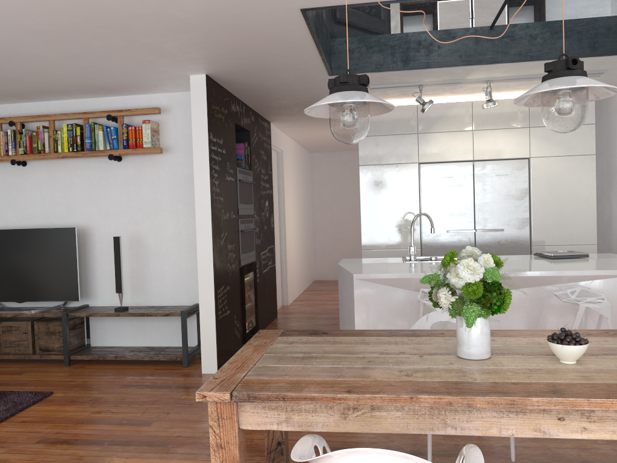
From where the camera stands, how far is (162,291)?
513 cm

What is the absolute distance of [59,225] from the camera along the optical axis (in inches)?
207

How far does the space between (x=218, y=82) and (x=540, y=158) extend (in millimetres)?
3330

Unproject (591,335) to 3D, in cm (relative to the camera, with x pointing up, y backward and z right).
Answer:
(-47, -242, 128)

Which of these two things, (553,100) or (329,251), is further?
(329,251)

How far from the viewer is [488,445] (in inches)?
118

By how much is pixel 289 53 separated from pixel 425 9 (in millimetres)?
1062

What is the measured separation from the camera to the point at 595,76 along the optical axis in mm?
4799

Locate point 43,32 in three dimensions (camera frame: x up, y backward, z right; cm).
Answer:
(124, -332, -165)

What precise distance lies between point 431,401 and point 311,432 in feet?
5.65

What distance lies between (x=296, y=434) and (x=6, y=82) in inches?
146

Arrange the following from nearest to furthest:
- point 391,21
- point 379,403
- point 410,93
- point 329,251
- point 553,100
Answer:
point 379,403 → point 553,100 → point 391,21 → point 410,93 → point 329,251

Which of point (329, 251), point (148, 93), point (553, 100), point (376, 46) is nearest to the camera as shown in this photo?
point (553, 100)

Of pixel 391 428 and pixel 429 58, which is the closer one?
pixel 391 428

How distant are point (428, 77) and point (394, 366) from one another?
3418mm

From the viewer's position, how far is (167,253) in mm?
5109

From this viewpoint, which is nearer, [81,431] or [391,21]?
[81,431]

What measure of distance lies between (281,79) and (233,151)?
0.88 meters

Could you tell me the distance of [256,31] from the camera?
3.43 m

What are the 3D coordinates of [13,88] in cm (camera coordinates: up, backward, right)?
(125, -470, -259)

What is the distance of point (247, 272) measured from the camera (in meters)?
5.48

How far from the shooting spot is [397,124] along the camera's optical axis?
570cm

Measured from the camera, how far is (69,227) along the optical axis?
5035 millimetres
